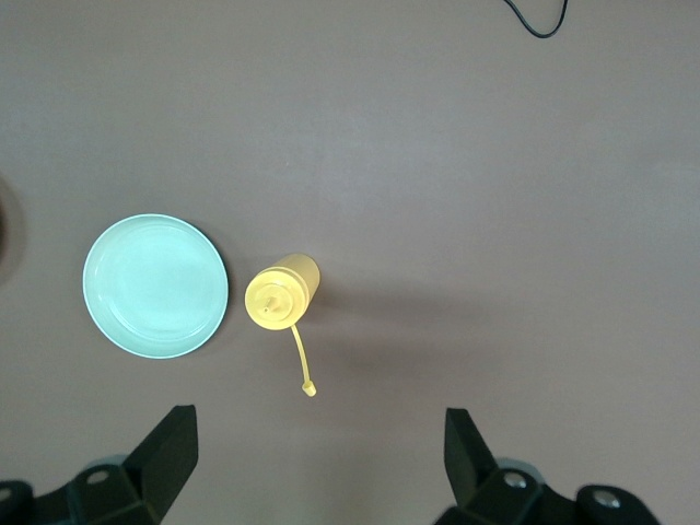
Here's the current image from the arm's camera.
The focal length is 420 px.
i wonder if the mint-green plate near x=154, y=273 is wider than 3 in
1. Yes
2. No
1.
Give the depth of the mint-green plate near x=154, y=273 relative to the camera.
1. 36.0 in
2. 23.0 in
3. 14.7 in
2.
